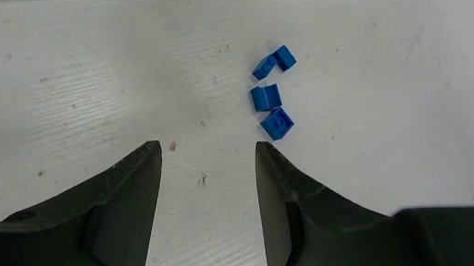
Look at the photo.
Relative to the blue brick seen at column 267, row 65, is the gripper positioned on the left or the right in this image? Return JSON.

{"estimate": "left"}

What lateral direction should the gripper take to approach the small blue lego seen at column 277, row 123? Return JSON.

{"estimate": "right"}

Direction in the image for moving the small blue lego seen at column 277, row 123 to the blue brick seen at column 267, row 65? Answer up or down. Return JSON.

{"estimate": "up"}

